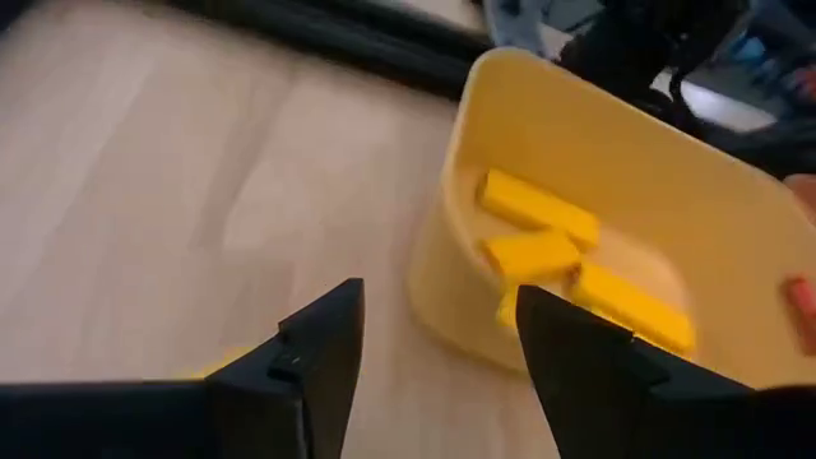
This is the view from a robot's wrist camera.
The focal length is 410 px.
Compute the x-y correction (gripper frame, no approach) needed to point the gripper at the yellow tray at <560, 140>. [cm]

It's 8.3 centimetres right and 2.2 centimetres up in the gripper's frame.

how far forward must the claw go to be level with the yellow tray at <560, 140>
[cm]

Looks like 16.6 centimetres.

